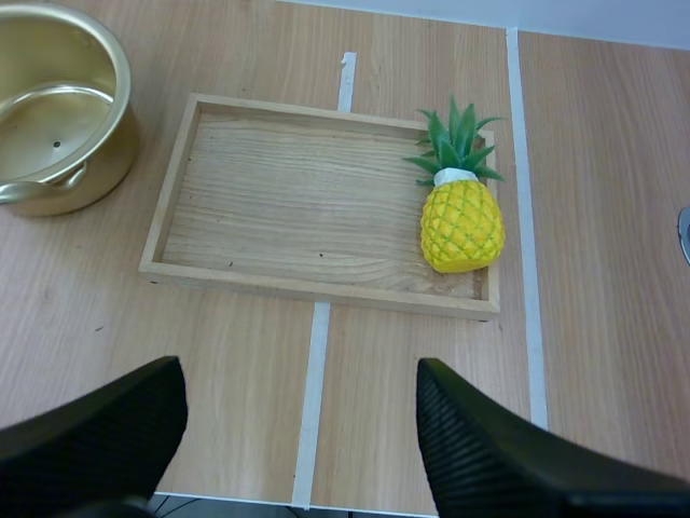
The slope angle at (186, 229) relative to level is 1 deg.
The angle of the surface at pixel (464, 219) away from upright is 76 deg.
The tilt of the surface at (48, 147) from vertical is 88 deg.
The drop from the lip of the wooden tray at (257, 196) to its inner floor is 0.6 inches.
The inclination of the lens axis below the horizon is 70 deg.
